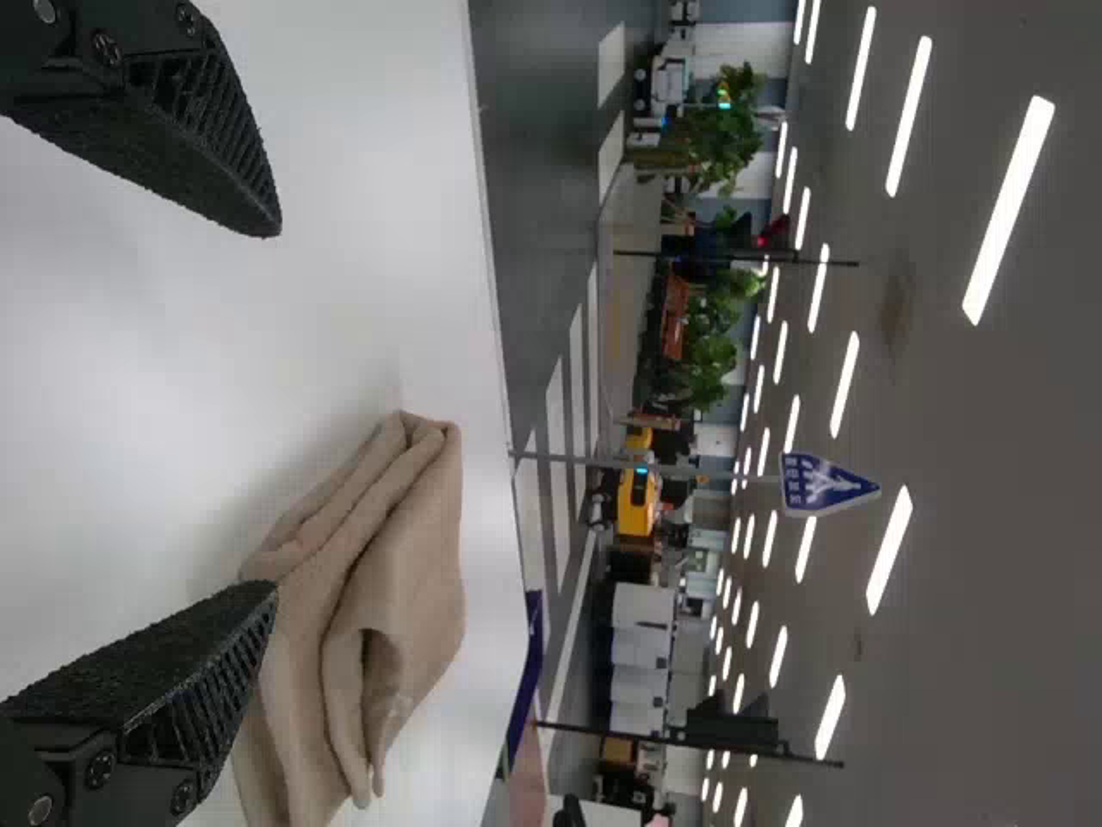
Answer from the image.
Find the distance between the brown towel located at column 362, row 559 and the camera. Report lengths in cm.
34.5 cm.
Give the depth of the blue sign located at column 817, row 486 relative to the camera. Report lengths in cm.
It's 345.2 cm away.
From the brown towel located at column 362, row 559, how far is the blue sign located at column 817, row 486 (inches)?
Close to 135.8 in.
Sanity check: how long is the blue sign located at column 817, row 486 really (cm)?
Roughly 49.0 cm at its longest.
